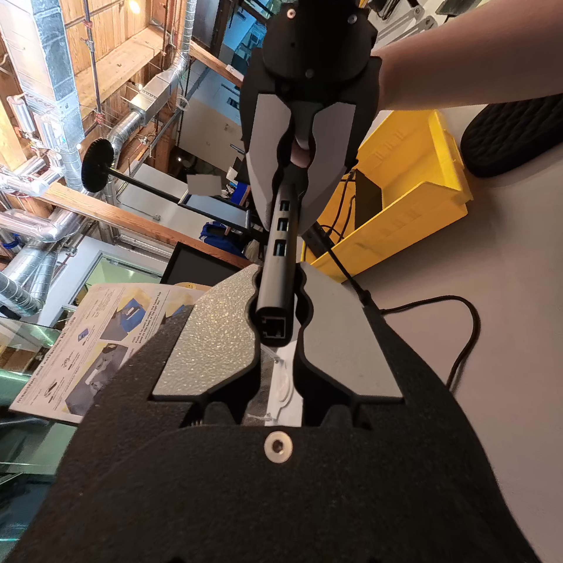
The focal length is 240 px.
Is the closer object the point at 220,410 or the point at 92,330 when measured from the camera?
the point at 220,410

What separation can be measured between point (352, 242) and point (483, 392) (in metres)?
0.251

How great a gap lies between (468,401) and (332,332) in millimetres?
269

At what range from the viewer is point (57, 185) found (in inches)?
102.54

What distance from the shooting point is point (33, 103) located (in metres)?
2.150

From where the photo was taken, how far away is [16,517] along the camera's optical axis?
430.6 centimetres

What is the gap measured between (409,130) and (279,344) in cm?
48.1

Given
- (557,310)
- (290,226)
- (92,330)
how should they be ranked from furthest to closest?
(92,330), (557,310), (290,226)

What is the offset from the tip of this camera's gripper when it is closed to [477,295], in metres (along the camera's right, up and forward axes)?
(0.233, -0.025, 0.136)

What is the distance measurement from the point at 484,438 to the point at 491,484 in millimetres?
262

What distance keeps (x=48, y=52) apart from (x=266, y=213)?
3.044m

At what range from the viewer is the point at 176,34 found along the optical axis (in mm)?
4692

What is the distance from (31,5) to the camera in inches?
63.37

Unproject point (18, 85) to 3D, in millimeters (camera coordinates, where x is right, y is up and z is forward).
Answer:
(-2856, 2135, 2569)

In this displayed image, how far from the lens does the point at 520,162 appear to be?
0.940 feet

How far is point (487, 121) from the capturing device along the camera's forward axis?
1.076 feet

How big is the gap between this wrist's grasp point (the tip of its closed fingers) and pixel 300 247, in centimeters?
70.2

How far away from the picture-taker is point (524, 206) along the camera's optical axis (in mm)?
270

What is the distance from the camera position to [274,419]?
0.561 metres

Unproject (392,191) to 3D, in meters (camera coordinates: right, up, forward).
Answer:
(0.226, 0.184, 0.481)

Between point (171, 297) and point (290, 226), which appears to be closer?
point (290, 226)

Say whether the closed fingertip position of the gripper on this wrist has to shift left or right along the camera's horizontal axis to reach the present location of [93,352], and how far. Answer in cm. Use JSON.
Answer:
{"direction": "left", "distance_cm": 37.6}

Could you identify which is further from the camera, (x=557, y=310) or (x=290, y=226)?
(x=557, y=310)

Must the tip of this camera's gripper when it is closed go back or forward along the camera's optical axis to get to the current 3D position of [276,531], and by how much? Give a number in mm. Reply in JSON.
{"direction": "back", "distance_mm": 105}

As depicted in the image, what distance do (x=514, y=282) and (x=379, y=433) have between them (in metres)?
0.302

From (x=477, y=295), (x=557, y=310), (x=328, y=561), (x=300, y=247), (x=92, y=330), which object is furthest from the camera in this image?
(x=300, y=247)

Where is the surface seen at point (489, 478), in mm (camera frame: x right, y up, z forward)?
(43, -41, 49)
